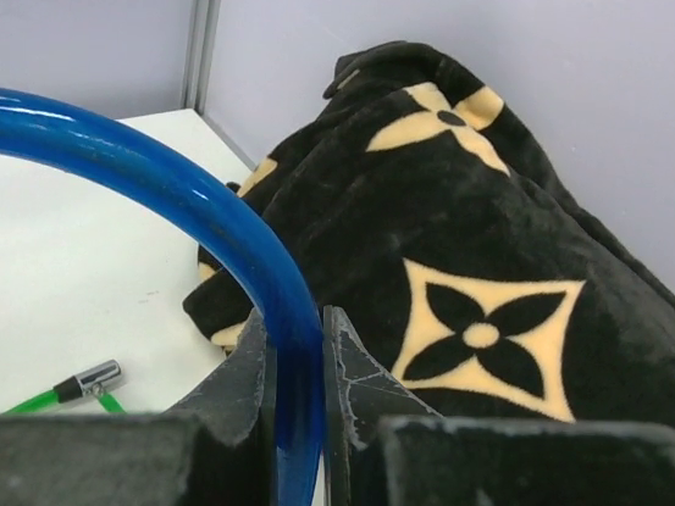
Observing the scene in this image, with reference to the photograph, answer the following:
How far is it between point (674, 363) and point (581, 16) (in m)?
0.288

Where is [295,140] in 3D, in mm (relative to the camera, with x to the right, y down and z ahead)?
(-42, -112, 525)

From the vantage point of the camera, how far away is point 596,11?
1.455 feet

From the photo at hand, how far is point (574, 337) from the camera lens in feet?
1.205

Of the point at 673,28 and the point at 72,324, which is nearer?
the point at 673,28

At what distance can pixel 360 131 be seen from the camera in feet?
1.529

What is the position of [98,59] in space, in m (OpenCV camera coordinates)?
(-0.343, -0.278, 0.738)

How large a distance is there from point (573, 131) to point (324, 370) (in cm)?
46.0

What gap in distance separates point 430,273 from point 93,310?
0.359m

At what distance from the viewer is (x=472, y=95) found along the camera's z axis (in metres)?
0.496

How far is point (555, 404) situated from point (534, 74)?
0.299m

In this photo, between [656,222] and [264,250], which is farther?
[656,222]

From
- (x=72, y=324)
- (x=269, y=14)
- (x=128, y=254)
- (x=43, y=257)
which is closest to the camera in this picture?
(x=72, y=324)

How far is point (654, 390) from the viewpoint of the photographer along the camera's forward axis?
0.347m

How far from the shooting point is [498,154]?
489 mm

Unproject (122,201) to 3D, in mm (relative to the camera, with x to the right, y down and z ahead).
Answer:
(-278, -66, 668)

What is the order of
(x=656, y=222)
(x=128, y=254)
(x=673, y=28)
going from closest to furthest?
(x=673, y=28)
(x=656, y=222)
(x=128, y=254)

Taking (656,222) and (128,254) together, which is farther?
(128,254)

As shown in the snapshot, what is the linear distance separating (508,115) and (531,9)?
9.3cm

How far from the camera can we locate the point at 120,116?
2.719 ft

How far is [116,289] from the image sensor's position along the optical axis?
0.570 metres

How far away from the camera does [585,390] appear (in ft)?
1.155
